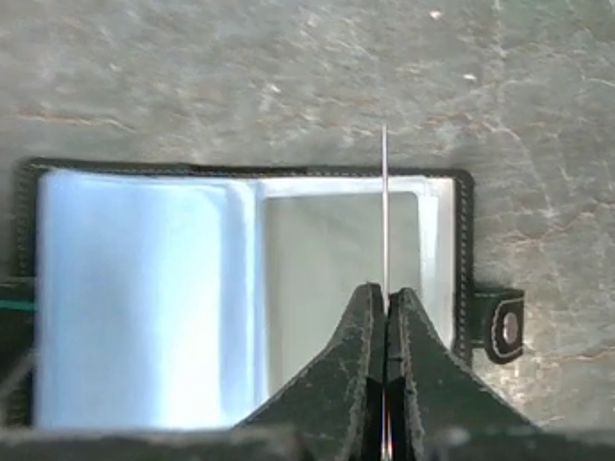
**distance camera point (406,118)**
I'd estimate 25.1 cm.

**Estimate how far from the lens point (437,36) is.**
Roughly 25.1 cm.

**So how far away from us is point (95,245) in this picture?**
24.2 cm, roughly.

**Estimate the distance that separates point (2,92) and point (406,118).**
~14.5 cm

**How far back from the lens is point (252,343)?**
24.6 cm.

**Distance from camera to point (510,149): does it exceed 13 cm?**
yes

